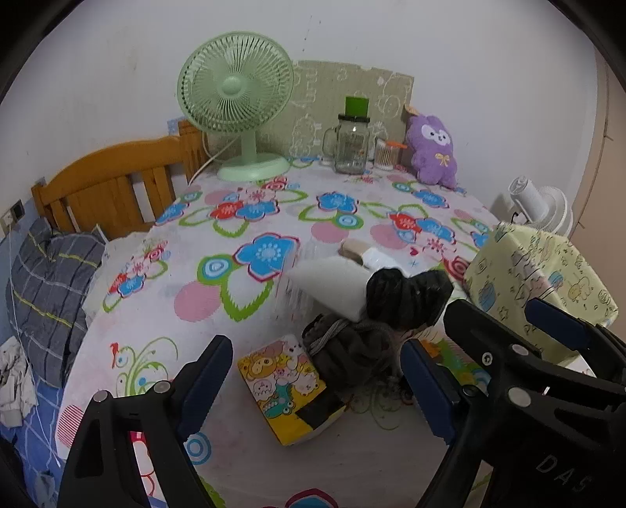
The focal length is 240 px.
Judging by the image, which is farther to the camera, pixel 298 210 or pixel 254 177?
pixel 254 177

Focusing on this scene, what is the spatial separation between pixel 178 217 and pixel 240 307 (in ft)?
0.81

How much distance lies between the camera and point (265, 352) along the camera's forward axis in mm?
171

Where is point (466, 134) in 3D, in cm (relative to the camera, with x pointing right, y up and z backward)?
(47.5, 43.6, -55.4)

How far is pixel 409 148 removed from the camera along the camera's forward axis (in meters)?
0.55

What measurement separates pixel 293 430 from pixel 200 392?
8.4cm

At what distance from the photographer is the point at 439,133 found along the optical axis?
1.609ft

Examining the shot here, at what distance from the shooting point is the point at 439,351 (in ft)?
0.57

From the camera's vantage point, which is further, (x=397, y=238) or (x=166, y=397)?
(x=397, y=238)

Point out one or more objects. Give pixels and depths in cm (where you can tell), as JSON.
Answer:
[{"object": "small cotton-swab jar", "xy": [385, 154], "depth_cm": 54.1}, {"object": "pale yellow open box", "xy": [540, 281]}, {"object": "purple plush toy", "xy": [432, 151], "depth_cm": 49.0}, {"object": "black crumpled plastic bag", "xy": [407, 293], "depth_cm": 16.9}, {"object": "green desk fan", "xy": [239, 106], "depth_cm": 32.8}]

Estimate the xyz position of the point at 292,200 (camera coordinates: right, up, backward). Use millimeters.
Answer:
(-40, 127, -405)

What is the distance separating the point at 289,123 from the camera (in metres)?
0.55

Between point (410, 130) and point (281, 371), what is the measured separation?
0.63m

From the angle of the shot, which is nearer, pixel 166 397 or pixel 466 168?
pixel 166 397

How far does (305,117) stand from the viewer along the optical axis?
0.54 meters

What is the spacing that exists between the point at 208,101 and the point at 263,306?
368 millimetres

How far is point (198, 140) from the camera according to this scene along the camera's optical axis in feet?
1.68

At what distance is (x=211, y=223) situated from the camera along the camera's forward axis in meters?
0.34
